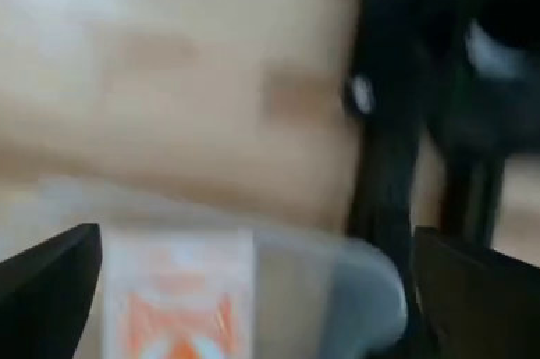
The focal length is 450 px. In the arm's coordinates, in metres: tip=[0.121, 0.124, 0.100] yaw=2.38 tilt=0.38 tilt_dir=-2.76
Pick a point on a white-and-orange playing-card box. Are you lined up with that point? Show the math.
White-and-orange playing-card box: at (180, 274)
Spot straight below the gripper: (199, 200)
Offset right in the picture ~ -0.010 m
Offset up in the picture ~ -0.036 m
Picture right, in the arm's axes = (cos(yaw), sin(yaw)) = (cos(2.38), sin(2.38)) = (-0.724, 0.690)
Picture up, in the arm's axes = (-sin(yaw), cos(yaw)) = (-0.690, -0.724)
Move = offset right * picture right + offset up * picture up = -0.010 * (-0.724, 0.690) + (-0.036) * (-0.690, -0.724) = (0.032, 0.019) m
Target = tip + move = (0.121, 0.124) + (0.032, 0.019) = (0.153, 0.143) m
Distance to move = sqrt(0.032**2 + 0.019**2) = 0.037 m
Lined up (within 0.02 m)? 0.037 >= 0.02, so no
